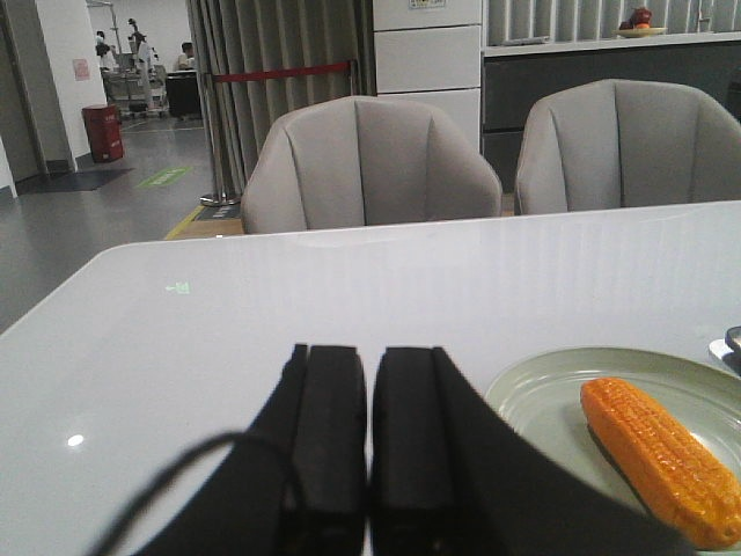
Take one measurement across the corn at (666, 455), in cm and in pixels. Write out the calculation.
Actual span ≈ 4.5 cm
Endpoints: (635, 489), (689, 432)
Span in the image = sqrt((689 - 635)^2 + (489 - 432)^2) = 79 px
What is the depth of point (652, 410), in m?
0.348
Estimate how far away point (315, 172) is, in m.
1.128
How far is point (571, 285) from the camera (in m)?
0.632
